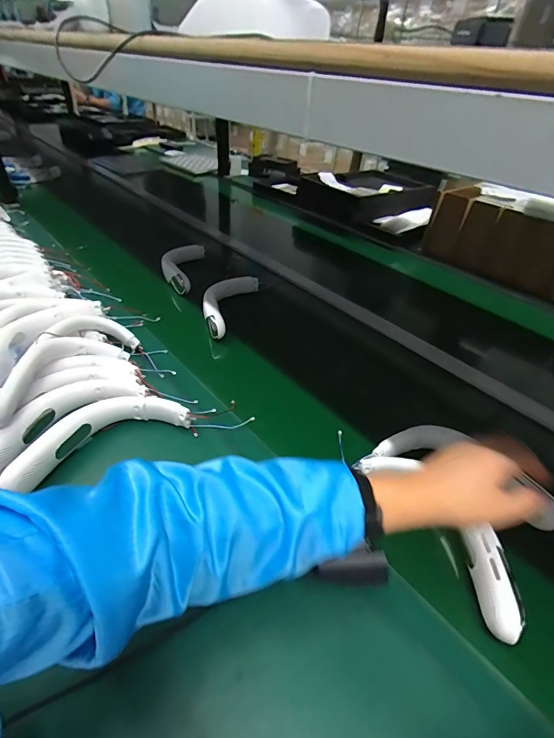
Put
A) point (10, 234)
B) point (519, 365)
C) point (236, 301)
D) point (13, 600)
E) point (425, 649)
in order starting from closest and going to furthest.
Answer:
point (13, 600)
point (425, 649)
point (236, 301)
point (10, 234)
point (519, 365)

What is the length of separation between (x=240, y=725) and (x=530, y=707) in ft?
0.806

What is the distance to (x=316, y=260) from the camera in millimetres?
1603

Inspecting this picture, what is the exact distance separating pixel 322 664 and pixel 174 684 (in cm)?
13.8

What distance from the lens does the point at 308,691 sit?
0.343 m

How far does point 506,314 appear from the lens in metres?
1.195

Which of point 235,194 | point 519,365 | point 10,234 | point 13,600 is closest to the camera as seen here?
point 13,600

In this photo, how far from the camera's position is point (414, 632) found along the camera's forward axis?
1.229 feet

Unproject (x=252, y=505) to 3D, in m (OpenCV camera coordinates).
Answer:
(-0.021, 0.116, 0.318)

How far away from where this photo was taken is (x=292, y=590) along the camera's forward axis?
398 millimetres

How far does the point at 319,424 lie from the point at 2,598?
0.915m

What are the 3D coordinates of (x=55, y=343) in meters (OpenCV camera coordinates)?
(-0.347, -0.040, 0.585)

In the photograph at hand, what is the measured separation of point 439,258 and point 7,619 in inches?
50.68

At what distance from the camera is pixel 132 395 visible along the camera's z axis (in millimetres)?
560

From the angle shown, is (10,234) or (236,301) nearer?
(236,301)

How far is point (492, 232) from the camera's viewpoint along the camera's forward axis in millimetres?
1040

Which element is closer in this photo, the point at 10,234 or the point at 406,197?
the point at 10,234

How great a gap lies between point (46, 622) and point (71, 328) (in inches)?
20.82

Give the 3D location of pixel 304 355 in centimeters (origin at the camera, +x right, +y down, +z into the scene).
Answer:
(7.5, -3.7, 102.6)

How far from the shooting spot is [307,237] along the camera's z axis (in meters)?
1.481

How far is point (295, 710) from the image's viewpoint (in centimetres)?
33.2

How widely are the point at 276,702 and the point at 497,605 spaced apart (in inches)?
9.30

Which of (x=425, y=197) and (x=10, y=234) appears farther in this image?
(x=425, y=197)
